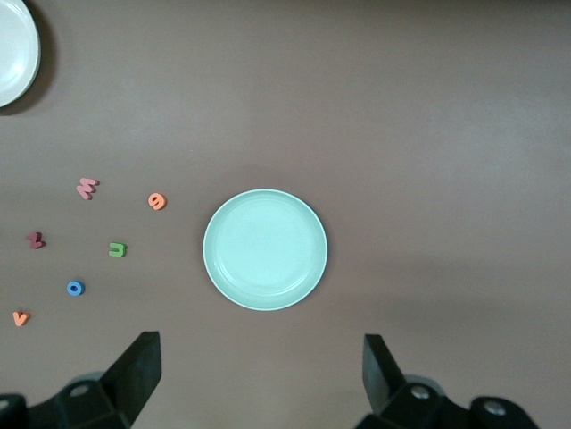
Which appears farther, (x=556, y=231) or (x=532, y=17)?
(x=556, y=231)

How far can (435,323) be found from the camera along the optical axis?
0.582 meters

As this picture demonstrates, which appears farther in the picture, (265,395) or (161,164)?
(265,395)

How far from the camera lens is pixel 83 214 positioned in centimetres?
57.5

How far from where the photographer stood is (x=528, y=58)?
528 millimetres

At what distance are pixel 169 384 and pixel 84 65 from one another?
1.820 ft

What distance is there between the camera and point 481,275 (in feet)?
1.872

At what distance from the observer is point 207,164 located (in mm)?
559

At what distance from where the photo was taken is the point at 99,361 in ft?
1.993

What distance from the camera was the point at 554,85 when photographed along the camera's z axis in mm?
532

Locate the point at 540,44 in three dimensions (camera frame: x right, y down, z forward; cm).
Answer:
(38.8, -26.3, 52.6)

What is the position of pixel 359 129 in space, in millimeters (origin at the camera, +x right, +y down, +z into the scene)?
(113, -137, 547)

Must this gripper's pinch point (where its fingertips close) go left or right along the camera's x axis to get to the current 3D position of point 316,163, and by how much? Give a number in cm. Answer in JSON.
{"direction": "right", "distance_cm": 5.7}

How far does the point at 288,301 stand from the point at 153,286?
0.761ft

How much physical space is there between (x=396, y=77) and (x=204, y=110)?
306mm

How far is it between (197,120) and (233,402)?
49.0 cm

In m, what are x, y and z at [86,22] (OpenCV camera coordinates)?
(-0.317, -0.303, 0.537)

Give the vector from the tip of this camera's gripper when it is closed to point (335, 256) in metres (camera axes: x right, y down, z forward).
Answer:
(0.090, 0.008, 0.409)

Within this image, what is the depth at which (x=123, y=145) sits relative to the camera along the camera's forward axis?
0.559 metres

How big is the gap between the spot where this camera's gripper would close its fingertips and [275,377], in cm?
49.2

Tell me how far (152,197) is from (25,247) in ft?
0.792

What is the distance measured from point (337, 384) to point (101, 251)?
0.467m

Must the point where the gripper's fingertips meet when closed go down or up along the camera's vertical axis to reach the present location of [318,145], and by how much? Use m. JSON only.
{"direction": "up", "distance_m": 0.172}

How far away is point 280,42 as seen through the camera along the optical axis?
20.99 inches

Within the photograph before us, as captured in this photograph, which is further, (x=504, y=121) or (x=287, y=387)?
(x=287, y=387)
